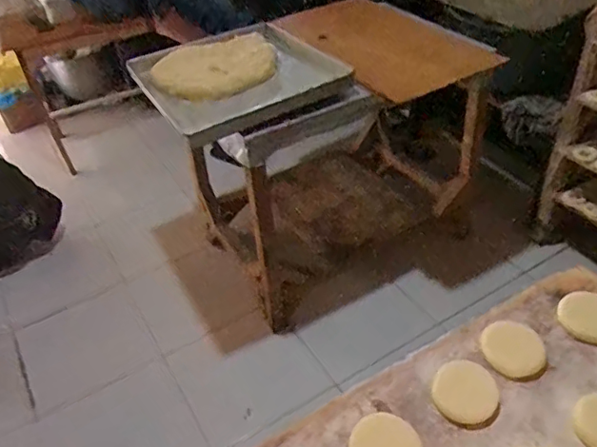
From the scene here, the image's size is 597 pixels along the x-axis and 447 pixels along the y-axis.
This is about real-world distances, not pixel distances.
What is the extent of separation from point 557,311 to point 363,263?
1.422 m

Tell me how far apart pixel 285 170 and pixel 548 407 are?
1.460 m

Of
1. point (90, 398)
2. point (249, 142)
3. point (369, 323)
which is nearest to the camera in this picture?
point (249, 142)

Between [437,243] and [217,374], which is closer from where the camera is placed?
[217,374]

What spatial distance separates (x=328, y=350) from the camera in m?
1.900

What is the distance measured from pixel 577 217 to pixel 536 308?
4.561 ft

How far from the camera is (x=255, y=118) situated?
1406 mm

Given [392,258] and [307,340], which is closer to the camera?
[307,340]

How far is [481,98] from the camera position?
5.769ft

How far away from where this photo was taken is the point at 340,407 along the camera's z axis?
0.591 m

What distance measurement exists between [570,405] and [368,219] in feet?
4.944

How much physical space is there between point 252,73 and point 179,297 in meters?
0.778

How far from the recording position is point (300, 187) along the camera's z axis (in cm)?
197.6

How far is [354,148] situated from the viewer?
6.591 ft

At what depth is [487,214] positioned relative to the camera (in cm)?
199.9

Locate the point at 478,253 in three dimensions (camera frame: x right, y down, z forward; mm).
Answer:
(664, 110, 2029)

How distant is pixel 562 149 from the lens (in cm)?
177.7

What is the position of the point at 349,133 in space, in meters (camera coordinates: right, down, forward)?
(0.185, -0.323, 1.980)

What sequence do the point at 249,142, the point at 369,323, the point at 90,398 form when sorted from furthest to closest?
the point at 369,323, the point at 90,398, the point at 249,142

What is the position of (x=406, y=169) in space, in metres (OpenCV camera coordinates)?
(0.385, -0.192, 1.970)

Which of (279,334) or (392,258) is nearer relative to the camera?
(279,334)

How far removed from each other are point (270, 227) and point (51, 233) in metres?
0.822

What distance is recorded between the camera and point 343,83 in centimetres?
146.1
